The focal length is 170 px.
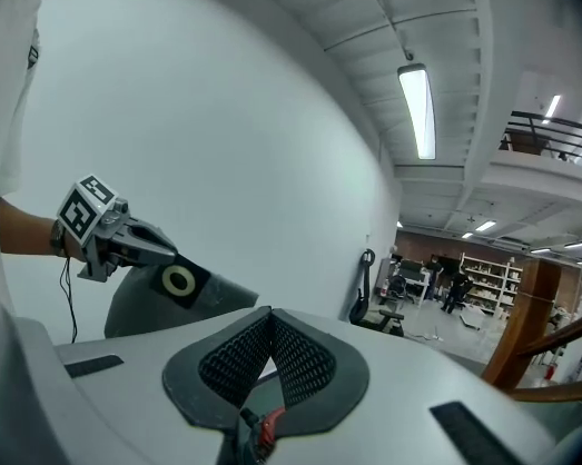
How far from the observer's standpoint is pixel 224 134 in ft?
1.802

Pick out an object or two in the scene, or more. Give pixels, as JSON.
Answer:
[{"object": "ceiling tube", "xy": [417, 106]}]

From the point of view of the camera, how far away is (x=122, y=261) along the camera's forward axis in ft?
0.629

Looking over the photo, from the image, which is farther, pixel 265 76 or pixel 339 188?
pixel 339 188

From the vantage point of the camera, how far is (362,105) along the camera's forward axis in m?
1.371

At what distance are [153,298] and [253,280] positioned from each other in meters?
0.595

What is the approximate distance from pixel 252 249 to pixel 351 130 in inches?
49.63

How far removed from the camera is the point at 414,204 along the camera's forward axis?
394.1 centimetres

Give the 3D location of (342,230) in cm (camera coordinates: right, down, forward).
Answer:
(42.3, -1.2, 136.9)

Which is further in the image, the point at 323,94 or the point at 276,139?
the point at 323,94

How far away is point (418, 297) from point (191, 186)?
6099 millimetres

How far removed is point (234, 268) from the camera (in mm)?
704

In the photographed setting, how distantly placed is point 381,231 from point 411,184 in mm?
1704

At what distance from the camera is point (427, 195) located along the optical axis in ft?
10.562

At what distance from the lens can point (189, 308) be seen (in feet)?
0.771

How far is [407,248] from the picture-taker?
17.425 feet

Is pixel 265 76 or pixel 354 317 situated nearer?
pixel 265 76

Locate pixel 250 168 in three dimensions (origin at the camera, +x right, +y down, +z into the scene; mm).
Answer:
(-167, -272, 668)
